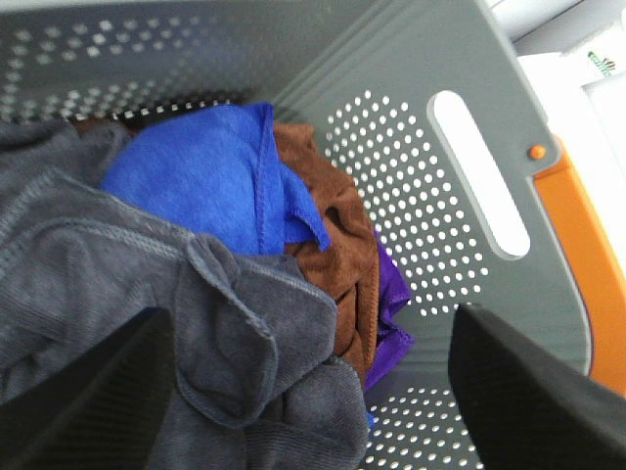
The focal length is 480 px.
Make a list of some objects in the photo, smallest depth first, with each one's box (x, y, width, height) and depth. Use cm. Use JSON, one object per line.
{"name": "dark gray cloth", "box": [0, 121, 367, 349], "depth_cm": 19.1}
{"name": "blue cloth", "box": [102, 103, 229, 152], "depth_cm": 27.9}
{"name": "brown cloth", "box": [274, 123, 106, 260], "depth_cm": 31.0}
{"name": "gray plastic laundry basket", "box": [0, 0, 591, 470], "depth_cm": 32.6}
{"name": "purple cloth", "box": [366, 242, 49, 148], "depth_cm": 36.8}

